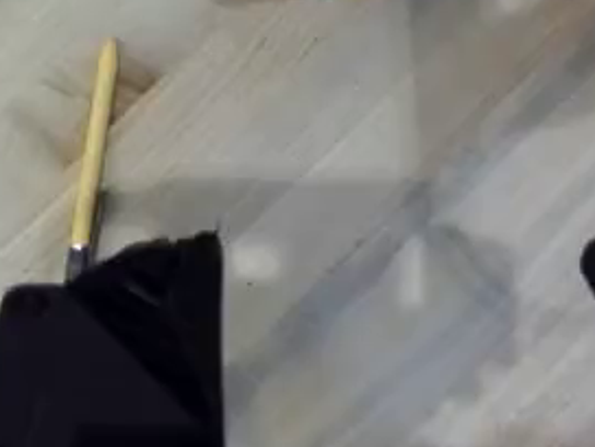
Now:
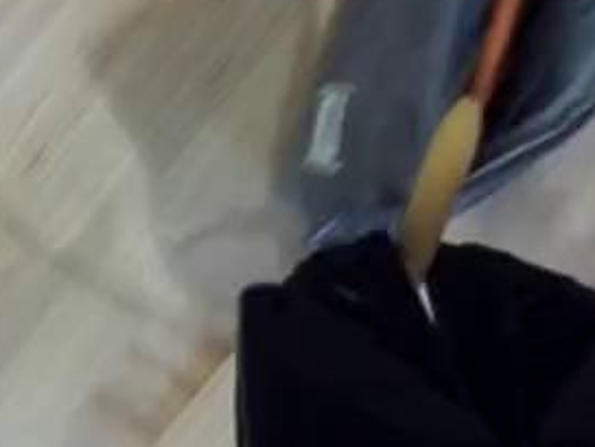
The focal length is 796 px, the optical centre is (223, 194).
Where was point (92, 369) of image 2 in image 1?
[11, 86]
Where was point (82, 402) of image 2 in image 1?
out of view
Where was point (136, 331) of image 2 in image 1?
[59, 54]
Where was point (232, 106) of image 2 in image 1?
out of view
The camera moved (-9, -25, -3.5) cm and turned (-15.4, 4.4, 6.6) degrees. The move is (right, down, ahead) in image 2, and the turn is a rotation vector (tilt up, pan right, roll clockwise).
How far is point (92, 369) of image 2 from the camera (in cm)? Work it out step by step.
Match in image 1: (11, 86)
Lens distortion: small
With the camera's turn undone = (11, 86) rotated by (15.4, -4.4, -6.6) degrees = (-100, -119)
Parallax in y = -119 - 369 = -488 px
Pixels from centre = -119 - 194 = -313 px
Depth = (focal length * move down - pixels from centre * move ahead) / parallax = (796 * (-25) - (-313) * (-3.5)) / (-488) = (-19900 - 1095.5) / (-488) = -20995.5 / (-488) = 43.0 cm
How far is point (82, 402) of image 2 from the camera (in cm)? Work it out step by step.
Match in image 1: out of view, so can't triangulate
Depth ≈ 43.4 cm
